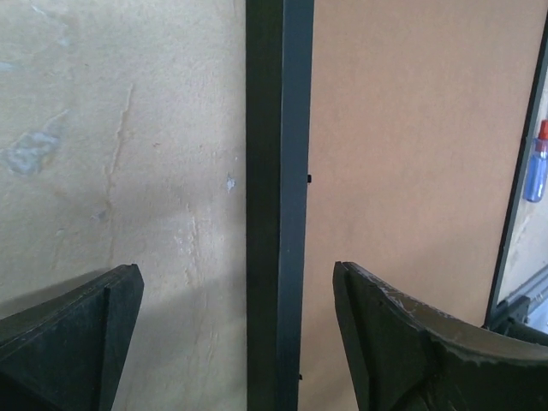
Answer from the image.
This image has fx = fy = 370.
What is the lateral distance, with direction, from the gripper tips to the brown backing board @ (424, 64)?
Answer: right: 11.5 centimetres
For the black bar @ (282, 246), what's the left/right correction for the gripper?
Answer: right: 2.0 centimetres
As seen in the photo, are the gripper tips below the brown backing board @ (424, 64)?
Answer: yes
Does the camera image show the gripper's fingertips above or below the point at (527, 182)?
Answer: below
